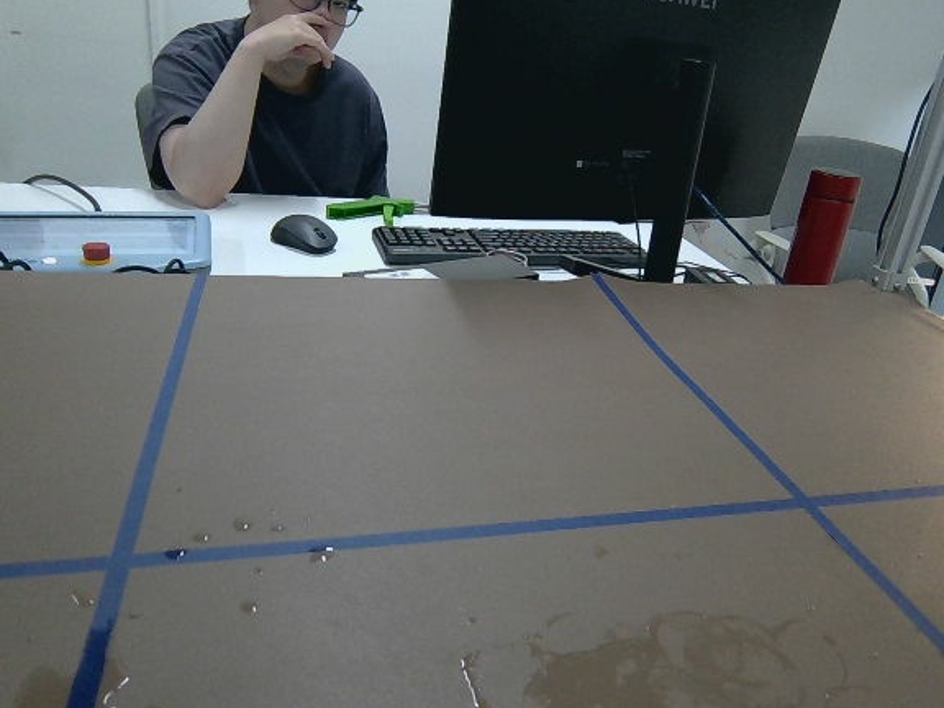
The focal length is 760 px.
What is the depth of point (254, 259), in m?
1.050
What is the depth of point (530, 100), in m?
0.843
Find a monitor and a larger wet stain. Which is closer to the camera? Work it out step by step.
Monitor: at (559, 123), depth: about 87.1 cm
Larger wet stain: at (690, 684), depth: about 34.5 cm
Depths: 34.5 < 87.1
Closer to the camera: larger wet stain
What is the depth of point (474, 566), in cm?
39.8
